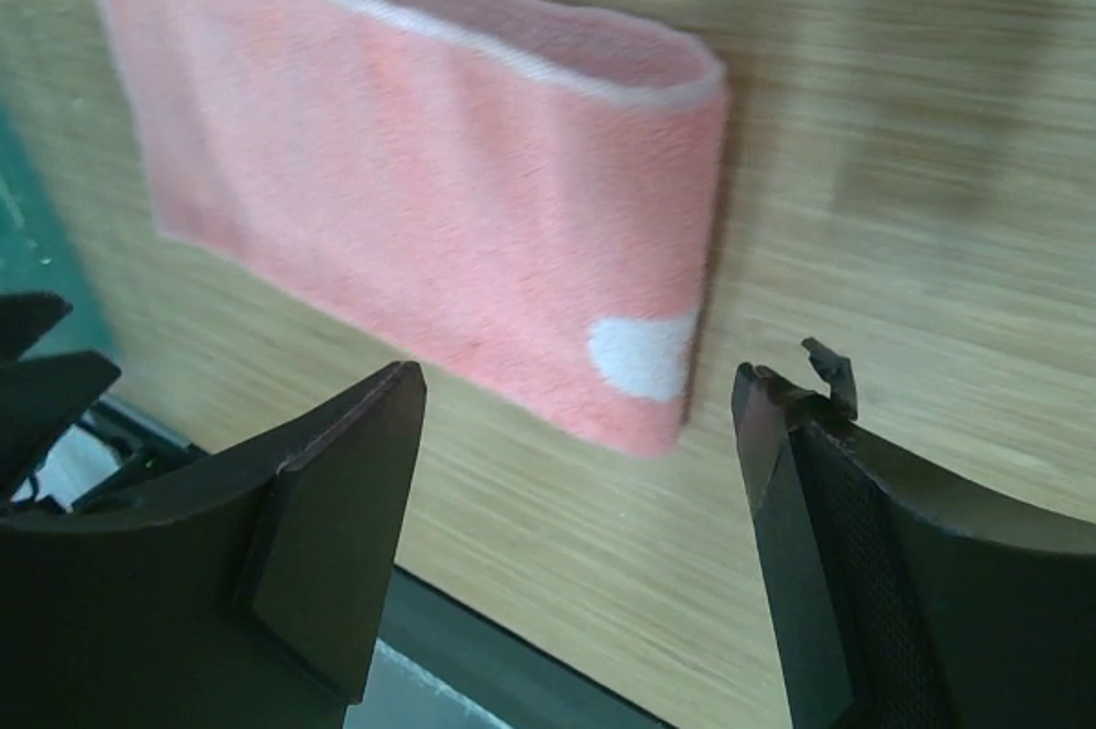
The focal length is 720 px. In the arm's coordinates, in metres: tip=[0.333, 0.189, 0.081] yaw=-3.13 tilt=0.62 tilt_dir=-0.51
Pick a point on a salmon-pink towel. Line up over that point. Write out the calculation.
Salmon-pink towel: at (453, 160)
Spot straight below the gripper: (687, 262)
Offset right in the image ≈ -0.070 m
Offset up in the image ≈ 0.015 m
Image right, in the arm's axes = (cos(yaw), sin(yaw)) = (cos(-3.13), sin(-3.13)) = (-1.000, -0.012)
Image up, in the arm's axes = (-sin(yaw), cos(yaw)) = (0.012, -1.000)
Move = offset right · image right + offset up · image up = -0.070 · (-1.000, -0.012) + 0.015 · (0.012, -1.000) = (0.070, -0.014) m
New position = tip + move = (0.333, 0.189) + (0.070, -0.014) = (0.403, 0.175) m
Distance to move = √(0.070² + (-0.014)²) = 0.071 m
Lined up already (within 0.02 m)? 0.071 ≥ 0.02, so no
